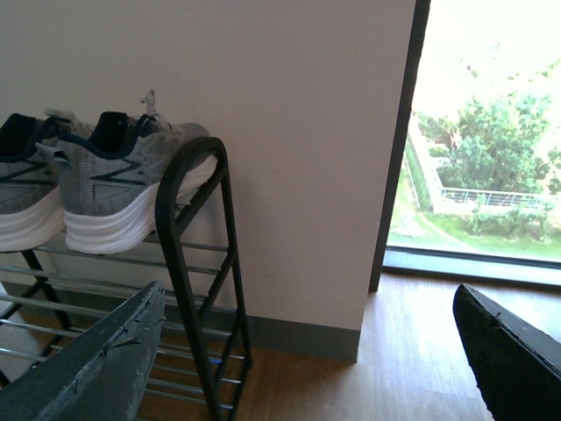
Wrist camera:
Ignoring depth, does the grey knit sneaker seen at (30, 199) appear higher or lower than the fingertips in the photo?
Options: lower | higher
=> higher
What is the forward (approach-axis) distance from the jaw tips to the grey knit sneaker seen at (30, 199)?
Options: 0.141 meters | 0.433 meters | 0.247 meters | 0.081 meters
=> 0.247 meters
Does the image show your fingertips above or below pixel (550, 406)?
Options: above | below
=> above
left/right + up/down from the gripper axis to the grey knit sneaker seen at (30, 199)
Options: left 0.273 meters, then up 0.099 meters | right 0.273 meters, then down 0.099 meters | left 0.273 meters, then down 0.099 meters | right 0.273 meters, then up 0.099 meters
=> left 0.273 meters, then down 0.099 meters
